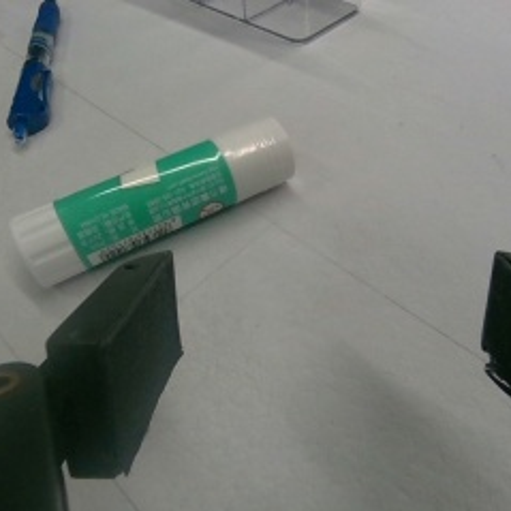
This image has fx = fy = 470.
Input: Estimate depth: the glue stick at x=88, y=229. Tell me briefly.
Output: Approximately 0.147 m.
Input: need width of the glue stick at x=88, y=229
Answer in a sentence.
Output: It's about 0.023 m across.
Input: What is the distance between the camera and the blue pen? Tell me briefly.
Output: Roughly 0.211 m from the viewpoint.
